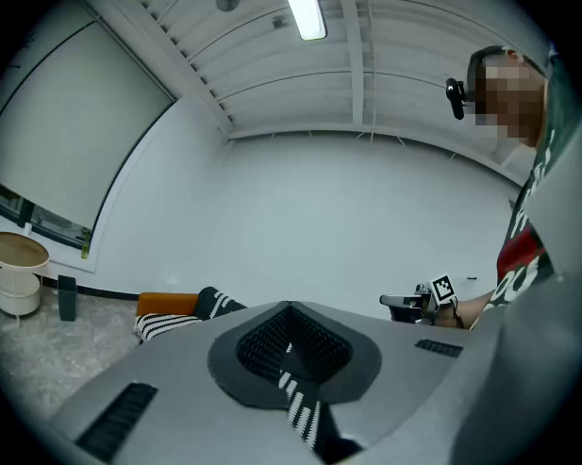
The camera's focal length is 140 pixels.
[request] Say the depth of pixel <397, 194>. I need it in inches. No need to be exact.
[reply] 44 inches
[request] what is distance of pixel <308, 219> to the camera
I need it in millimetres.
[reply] 1254 millimetres
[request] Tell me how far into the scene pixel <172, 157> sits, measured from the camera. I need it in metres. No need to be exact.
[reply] 1.21 metres
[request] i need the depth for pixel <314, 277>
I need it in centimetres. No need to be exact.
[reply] 110 centimetres
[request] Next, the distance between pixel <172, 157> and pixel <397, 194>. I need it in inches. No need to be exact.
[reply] 93 inches
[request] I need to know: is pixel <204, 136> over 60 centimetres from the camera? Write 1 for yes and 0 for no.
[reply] 1
